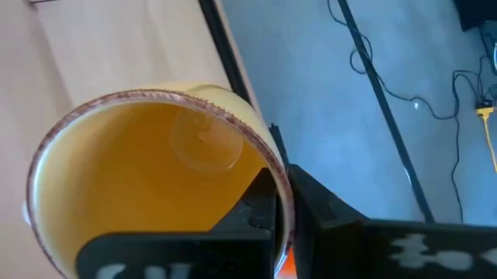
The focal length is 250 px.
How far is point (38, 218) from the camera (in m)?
0.084
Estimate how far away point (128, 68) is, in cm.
32.1
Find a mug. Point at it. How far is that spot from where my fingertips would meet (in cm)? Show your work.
Where the fingertips would meet: at (272, 182), depth ≈ 10.9 cm
Mug: at (151, 159), depth ≈ 14.6 cm
Forward = object depth - fingertip depth = 14.6 - 10.9 = 3.7 cm
Right of the fingertips ≈ -6.6 cm
Down from the fingertips ≈ -0.7 cm
Straight-line distance = √(forward² + right² + down²) = √(3.7² + (-6.6)² + (-0.7)²) = 7.6 cm
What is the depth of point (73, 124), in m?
0.081
